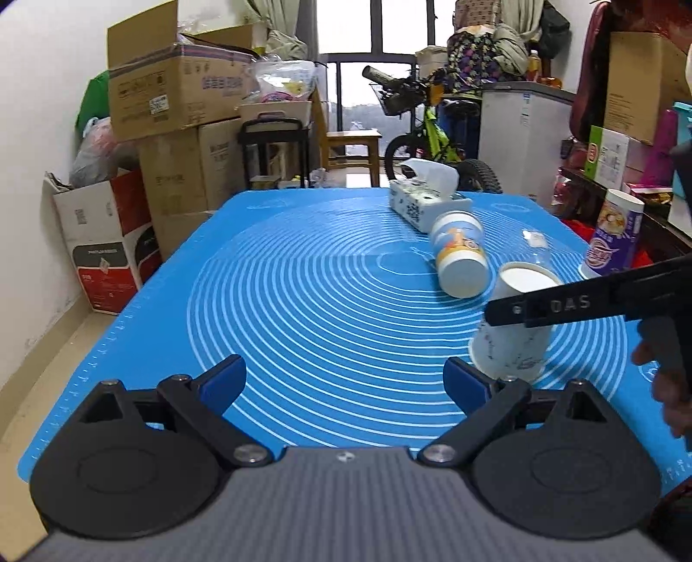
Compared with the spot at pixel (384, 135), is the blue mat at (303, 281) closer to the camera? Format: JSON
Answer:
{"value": true}
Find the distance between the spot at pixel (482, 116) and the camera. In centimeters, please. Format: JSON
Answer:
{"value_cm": 167.5}
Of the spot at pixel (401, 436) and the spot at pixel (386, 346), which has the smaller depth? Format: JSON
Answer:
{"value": "spot at pixel (401, 436)"}
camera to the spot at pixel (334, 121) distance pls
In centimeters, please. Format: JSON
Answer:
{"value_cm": 290.0}
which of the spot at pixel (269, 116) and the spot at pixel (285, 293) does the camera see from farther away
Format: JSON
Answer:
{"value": "spot at pixel (269, 116)"}
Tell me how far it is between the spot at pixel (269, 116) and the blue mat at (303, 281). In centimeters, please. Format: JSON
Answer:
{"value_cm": 65.3}
